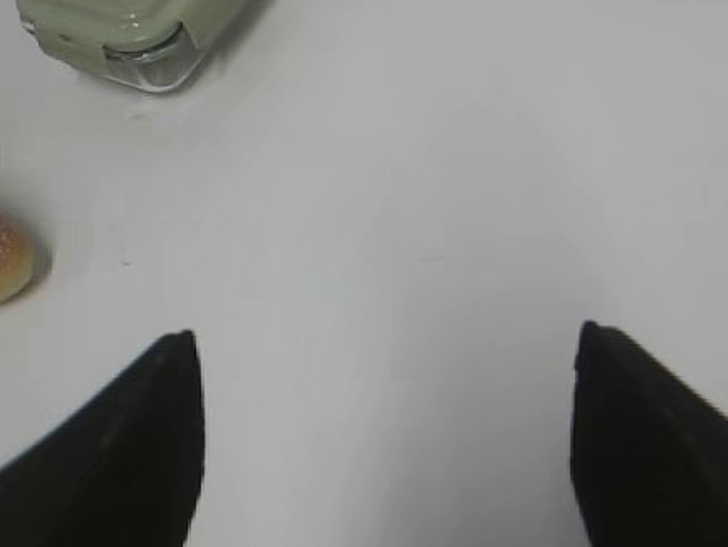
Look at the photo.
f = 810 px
<question>How far does the white table at pixel (491, 182) lie from the point of view of this shot? Use centimetres. Digits only.</question>
<answer>40.0</answer>
<question>Taking depth into account, what's the distance between the surface at (424, 348) and the white table at pixel (491, 182)? Use centimetres. Digits only.</question>
<answer>9.5</answer>
<question>Quick one: depth of the surface at (467, 143)? Use centimetres. Digits only.</question>
<answer>41.5</answer>
<question>What depth does the camera see the surface at (193, 10) at? Use centimetres. Digits only.</question>
<answer>42.7</answer>
<question>the depth at the surface at (527, 338)? Use centimetres. Digits only.</question>
<answer>35.5</answer>
<question>Let me know whether the surface at (424, 348) is farther from the camera than 60 cm.</question>
<answer>no</answer>
<question>From where this photo was taken, how far away is the surface at (308, 228)? Use centimetres. Digits only.</question>
<answer>40.2</answer>
